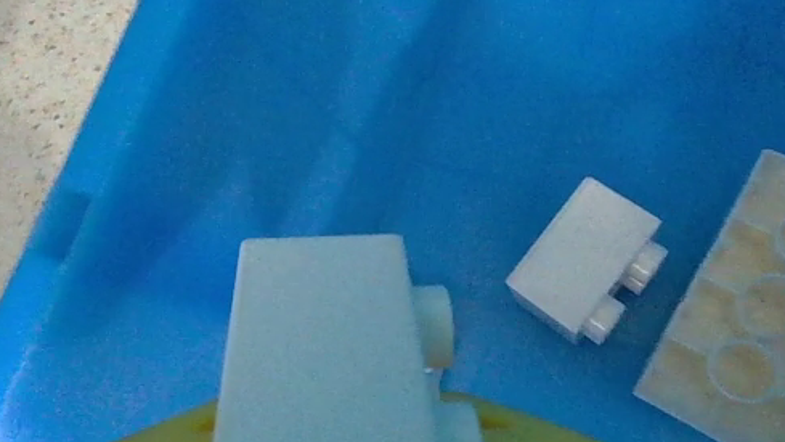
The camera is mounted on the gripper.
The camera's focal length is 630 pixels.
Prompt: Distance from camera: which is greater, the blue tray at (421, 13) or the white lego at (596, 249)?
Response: That would be the blue tray.

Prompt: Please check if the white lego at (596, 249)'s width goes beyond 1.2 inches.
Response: No.

